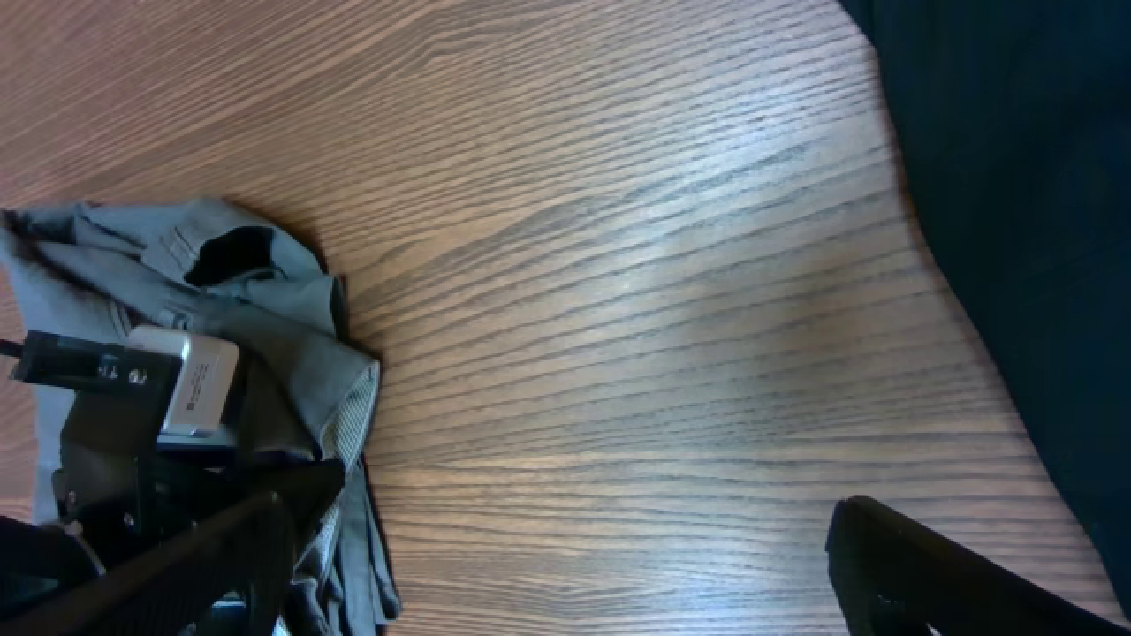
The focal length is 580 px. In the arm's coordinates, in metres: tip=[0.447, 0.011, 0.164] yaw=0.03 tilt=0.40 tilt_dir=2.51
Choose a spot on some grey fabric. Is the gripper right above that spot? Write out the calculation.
Grey fabric: pixel (186, 265)
Going straight down, the gripper lands at: (685, 325)
Offset right in the picture ≈ -0.267 m
Offset up in the picture ≈ 0.020 m
Picture right, in the arm's axes = (cos(yaw), sin(yaw)) = (cos(0.03), sin(0.03)) = (1.000, 0.030)
Picture up, in the arm's axes = (-sin(yaw), cos(yaw)) = (-0.030, 1.000)
Move = offset right × picture right + offset up × picture up = -0.267 × (1.000, 0.030) + 0.020 × (-0.030, 1.000) = (-0.268, 0.012) m
Target = tip + move = (0.447, 0.011) + (-0.268, 0.012) = (0.179, 0.023) m
Distance to move = √((-0.268)² + 0.012²) = 0.268 m
Lined up (within 0.02 m)? 0.268 ≥ 0.02, so no
